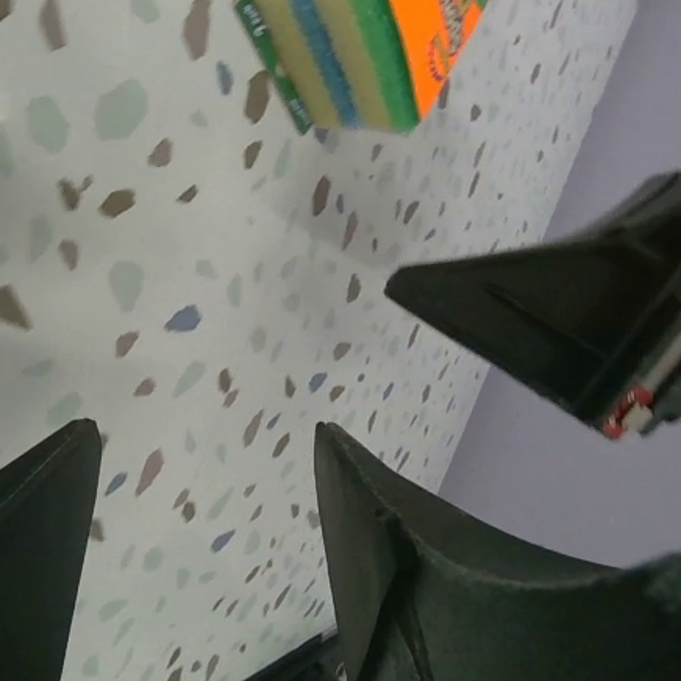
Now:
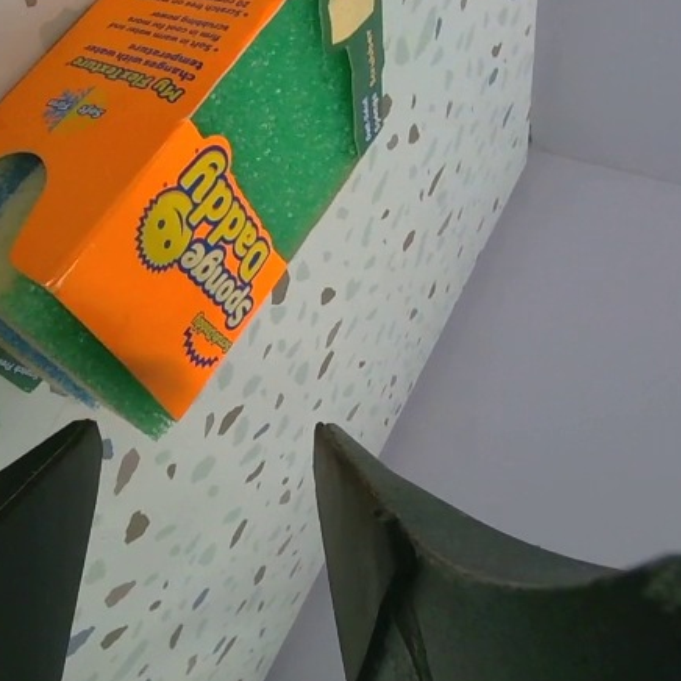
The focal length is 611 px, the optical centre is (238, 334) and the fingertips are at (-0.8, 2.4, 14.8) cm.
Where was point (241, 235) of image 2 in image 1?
out of view
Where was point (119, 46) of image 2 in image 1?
out of view
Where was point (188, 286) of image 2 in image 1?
[435, 3]
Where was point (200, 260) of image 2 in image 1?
out of view
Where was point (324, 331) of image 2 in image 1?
[472, 148]
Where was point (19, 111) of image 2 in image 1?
out of view
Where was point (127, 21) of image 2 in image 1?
out of view
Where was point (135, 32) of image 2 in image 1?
out of view
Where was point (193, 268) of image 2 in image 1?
out of view
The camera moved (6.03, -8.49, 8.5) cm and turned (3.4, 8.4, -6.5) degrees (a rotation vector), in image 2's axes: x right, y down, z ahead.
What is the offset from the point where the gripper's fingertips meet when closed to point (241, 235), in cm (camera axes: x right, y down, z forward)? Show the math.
Same point in image 1: out of view, so can't triangulate
Depth: about 14.9 cm
Right of the camera = (x - centre x) * depth / focal length = (241 - 238) * 14.9 / 611 = 0.1 cm
Down from the camera = (y - centre y) * depth / focal length = (235 - 334) * 14.9 / 611 = -2.4 cm
From the fingertips = (right, down, depth) - fingertips = (0.1, -2.4, 14.9) - (-0.8, 2.4, 14.8) = (0.9, -4.8, 0.1) cm
Is that point where the fingertips would close? no
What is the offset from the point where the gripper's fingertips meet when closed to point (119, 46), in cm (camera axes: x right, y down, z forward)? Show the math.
Same point in image 1: out of view, so can't triangulate
Depth: about 13.2 cm
Right of the camera = (x - centre x) * depth / focal length = (119 - 238) * 13.2 / 611 = -2.6 cm
Down from the camera = (y - centre y) * depth / focal length = (46 - 334) * 13.2 / 611 = -6.2 cm
From the fingertips = (right, down, depth) - fingertips = (-2.6, -6.2, 13.2) - (-0.8, 2.4, 14.8) = (-1.8, -8.6, -1.6) cm
Is that point where the fingertips would close? no
